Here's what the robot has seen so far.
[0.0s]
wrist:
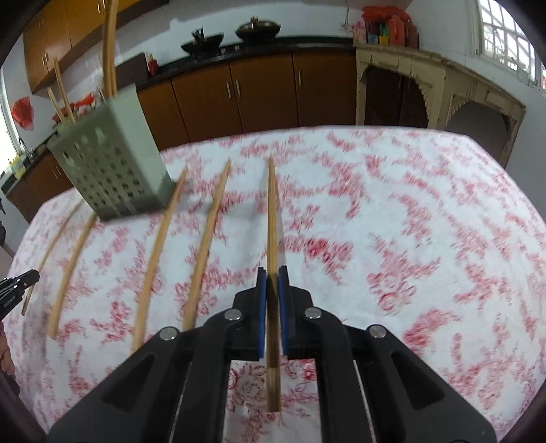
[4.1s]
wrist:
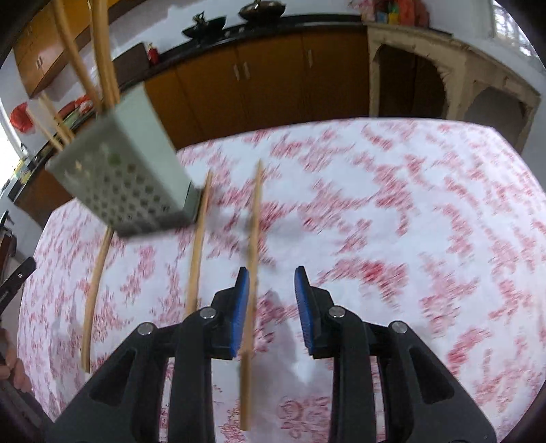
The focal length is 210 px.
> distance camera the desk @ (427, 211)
16.9 centimeters
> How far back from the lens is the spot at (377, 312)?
12.9 centimeters
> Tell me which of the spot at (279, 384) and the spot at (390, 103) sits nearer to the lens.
the spot at (279, 384)
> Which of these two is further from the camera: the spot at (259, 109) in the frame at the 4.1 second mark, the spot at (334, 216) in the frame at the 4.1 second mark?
the spot at (259, 109) in the frame at the 4.1 second mark
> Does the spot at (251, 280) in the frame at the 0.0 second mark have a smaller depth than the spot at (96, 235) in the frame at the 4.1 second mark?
yes
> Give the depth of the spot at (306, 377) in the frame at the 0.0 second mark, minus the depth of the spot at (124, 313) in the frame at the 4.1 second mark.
-5.7 centimeters
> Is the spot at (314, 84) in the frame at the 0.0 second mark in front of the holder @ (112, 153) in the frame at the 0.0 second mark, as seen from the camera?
no
